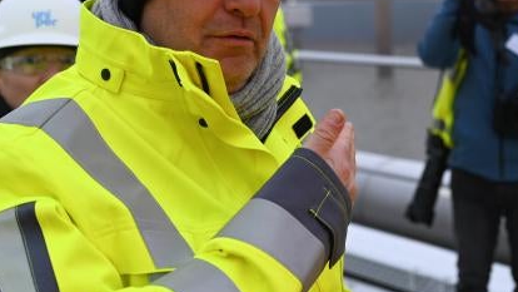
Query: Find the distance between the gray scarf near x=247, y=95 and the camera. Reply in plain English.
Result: Roughly 1.52 m.
